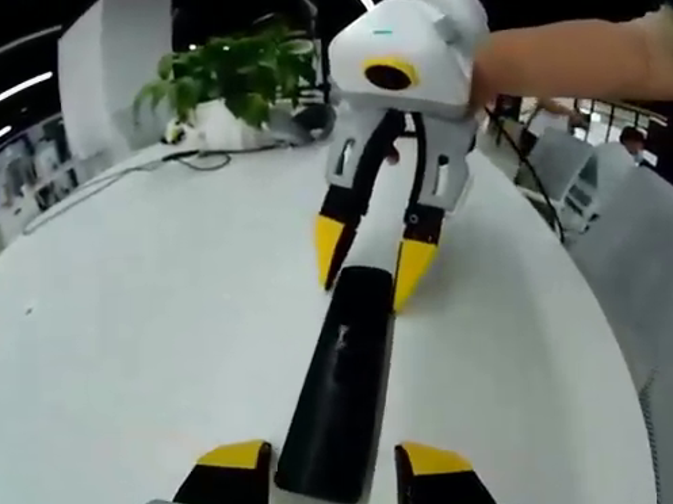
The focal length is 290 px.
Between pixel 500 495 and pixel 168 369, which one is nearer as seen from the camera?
pixel 500 495

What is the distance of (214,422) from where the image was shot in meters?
0.122

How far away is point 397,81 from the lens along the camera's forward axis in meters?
0.131

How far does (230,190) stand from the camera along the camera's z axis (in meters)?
0.385

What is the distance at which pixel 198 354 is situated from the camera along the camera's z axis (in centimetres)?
15.8

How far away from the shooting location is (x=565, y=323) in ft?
0.576

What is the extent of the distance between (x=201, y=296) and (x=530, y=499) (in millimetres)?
255

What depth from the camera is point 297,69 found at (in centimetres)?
51.0

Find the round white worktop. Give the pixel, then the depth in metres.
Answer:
(132, 329), 0.173 metres

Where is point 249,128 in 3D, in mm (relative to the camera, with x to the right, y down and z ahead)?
(-180, -268, 552)

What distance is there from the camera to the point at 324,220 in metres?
0.188

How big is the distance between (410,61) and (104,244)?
0.383 meters

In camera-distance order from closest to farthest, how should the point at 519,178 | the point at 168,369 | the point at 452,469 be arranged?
1. the point at 452,469
2. the point at 168,369
3. the point at 519,178

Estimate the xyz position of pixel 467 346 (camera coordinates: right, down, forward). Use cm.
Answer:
(8.4, 5.8, 16.3)

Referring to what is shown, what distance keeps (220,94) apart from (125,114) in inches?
86.46

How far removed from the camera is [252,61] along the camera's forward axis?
42.6cm

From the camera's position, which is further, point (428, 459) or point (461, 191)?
point (461, 191)

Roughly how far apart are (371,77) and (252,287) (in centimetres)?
16.4
